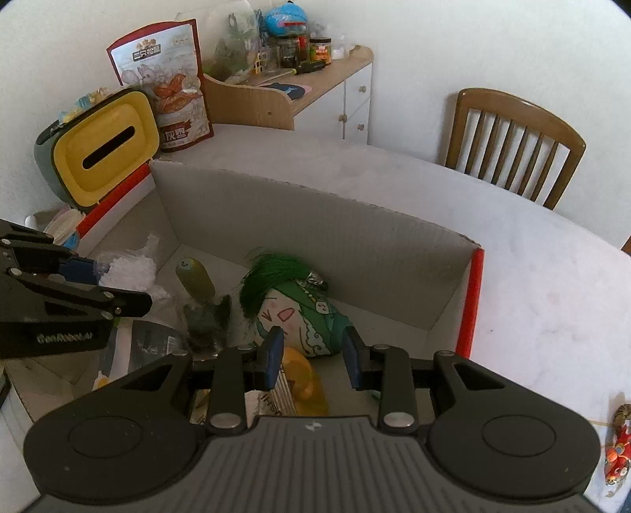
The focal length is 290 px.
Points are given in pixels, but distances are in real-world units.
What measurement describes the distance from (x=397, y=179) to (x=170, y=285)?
29.6cm

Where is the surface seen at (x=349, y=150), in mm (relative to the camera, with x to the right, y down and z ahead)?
(54, -164, 408)

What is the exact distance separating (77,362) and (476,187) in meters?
0.50

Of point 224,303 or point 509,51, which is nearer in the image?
point 224,303

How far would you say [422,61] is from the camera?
73.2 cm

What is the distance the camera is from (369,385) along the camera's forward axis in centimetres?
8.9

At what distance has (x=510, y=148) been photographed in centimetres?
72.8

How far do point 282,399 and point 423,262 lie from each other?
115 mm

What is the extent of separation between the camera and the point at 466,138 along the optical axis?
0.78 m

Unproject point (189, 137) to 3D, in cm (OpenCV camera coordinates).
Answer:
(-20.5, -21.0, 43.2)

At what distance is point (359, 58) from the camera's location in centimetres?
74.2

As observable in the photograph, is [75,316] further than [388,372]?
Yes

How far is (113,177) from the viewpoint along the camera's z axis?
0.35 meters

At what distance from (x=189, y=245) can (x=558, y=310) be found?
1.309 feet

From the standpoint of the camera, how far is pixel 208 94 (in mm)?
466

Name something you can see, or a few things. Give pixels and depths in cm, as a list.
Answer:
- green-haired plush doll (300,316): 19.8 cm

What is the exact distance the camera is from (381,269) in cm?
19.7

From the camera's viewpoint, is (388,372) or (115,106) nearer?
(388,372)
